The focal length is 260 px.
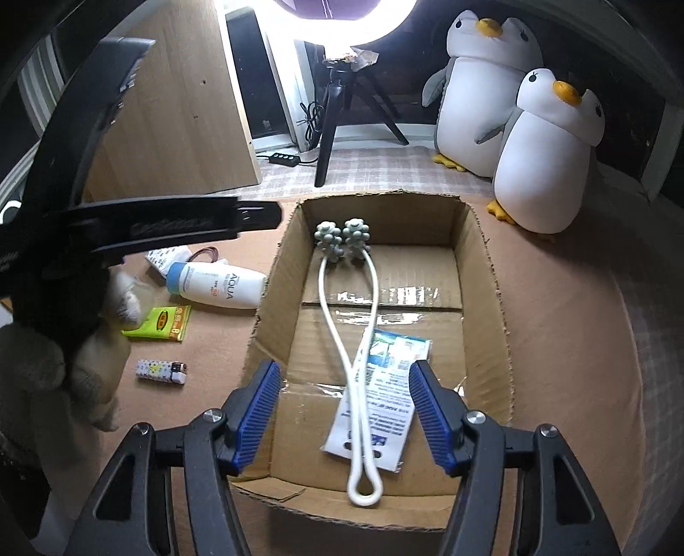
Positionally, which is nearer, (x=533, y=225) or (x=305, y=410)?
(x=305, y=410)

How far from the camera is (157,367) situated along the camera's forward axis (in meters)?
0.238

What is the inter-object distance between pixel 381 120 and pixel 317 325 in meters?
0.415

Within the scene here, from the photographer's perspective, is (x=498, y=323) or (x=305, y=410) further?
(x=305, y=410)

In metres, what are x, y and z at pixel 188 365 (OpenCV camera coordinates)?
(-0.170, 0.076, 0.246)

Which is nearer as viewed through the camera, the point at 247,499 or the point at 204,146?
the point at 247,499

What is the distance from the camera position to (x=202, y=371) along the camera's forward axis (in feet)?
0.793

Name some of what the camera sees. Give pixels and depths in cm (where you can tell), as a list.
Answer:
- ring light tripod (328, 122)
- open cardboard box (492, 300): 17.6 cm
- green packet (160, 323): 27.0 cm
- white bottle (218, 285): 26.2 cm
- lighter (161, 371): 23.4 cm

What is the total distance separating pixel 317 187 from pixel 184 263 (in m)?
0.221

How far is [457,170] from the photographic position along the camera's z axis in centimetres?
36.0

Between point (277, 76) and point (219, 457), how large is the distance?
0.498 meters

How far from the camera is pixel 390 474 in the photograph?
0.165 m

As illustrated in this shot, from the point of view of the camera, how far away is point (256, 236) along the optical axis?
333mm

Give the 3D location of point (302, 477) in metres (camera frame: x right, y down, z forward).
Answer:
(-0.032, 0.143, 0.172)

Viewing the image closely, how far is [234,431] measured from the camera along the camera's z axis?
2.74 inches

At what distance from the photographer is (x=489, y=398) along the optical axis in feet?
0.522

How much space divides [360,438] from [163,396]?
22.2 cm

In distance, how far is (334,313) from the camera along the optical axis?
9.72 inches
